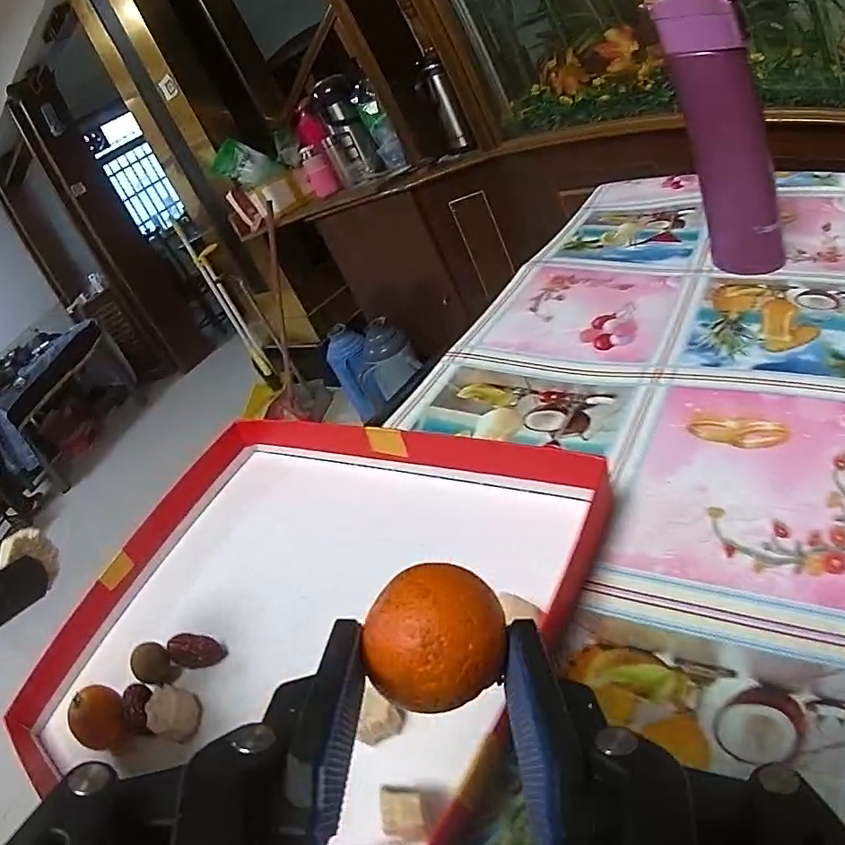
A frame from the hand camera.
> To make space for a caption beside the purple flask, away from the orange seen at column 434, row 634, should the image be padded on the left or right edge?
right
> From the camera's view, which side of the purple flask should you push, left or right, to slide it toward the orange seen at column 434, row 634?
right
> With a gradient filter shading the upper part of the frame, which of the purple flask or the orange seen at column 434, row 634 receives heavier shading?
the purple flask
